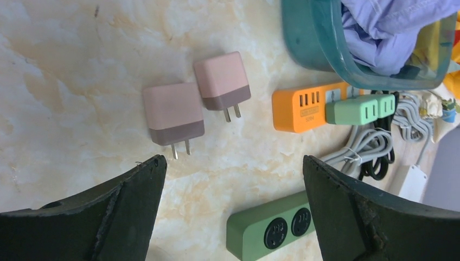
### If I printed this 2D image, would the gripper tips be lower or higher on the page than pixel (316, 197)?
Higher

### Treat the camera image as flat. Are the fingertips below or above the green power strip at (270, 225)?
Above

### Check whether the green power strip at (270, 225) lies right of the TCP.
Yep

